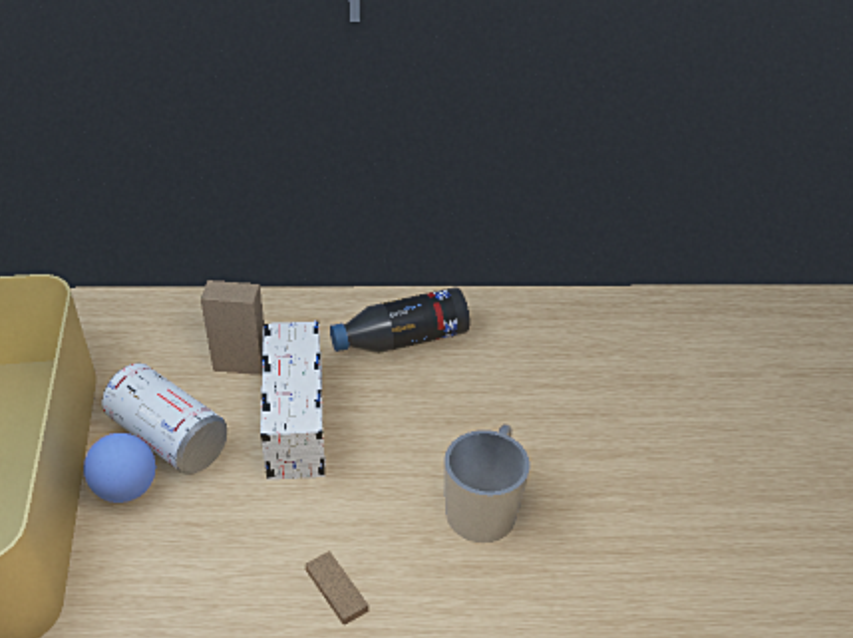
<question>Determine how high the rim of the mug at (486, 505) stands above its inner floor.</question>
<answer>7.6cm.</answer>
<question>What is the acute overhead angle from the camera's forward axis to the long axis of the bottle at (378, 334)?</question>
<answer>68°.</answer>
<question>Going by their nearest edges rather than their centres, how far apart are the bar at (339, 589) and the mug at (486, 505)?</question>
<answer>11.2cm.</answer>
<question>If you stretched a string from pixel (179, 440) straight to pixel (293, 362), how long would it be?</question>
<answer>14.0cm.</answer>
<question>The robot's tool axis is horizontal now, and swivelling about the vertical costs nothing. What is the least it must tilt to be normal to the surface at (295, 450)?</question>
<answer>0°.</answer>
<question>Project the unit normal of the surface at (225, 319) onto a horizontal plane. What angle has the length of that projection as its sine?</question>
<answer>90°.</answer>
